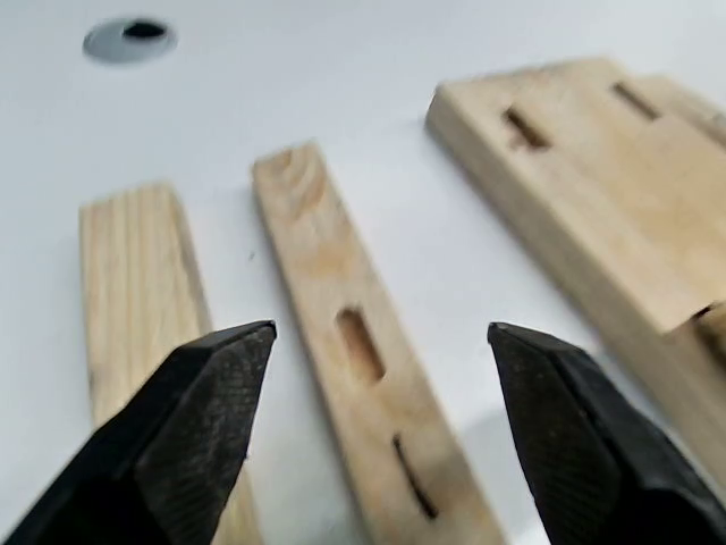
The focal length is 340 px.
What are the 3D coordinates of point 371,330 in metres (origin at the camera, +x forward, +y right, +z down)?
(0.130, -0.001, 0.012)

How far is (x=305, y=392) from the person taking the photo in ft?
0.431

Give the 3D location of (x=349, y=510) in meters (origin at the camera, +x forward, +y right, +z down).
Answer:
(0.113, -0.008, 0.069)

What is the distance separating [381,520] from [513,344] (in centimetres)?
6.5

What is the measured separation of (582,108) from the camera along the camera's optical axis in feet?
0.656

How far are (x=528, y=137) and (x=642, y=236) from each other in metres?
0.075

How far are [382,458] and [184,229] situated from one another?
0.422 ft

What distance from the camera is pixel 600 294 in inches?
5.84

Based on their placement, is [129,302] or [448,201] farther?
[448,201]

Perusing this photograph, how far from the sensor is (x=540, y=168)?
0.172m

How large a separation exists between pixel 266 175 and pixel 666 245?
0.609 ft

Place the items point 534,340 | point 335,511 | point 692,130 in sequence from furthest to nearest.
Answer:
point 692,130 > point 335,511 > point 534,340

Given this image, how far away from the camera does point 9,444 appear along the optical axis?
11.6cm

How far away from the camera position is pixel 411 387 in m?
0.121

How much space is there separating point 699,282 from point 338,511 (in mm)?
171

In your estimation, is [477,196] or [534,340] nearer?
[534,340]

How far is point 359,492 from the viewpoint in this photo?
10.5cm

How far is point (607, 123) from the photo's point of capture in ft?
0.641

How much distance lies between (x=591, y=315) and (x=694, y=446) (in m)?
0.060

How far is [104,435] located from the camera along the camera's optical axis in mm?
53

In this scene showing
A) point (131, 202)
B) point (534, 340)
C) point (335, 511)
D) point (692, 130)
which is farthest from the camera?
point (692, 130)

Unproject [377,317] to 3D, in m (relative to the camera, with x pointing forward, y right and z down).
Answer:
(0.133, 0.002, 0.007)

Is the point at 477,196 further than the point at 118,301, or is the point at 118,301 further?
the point at 477,196
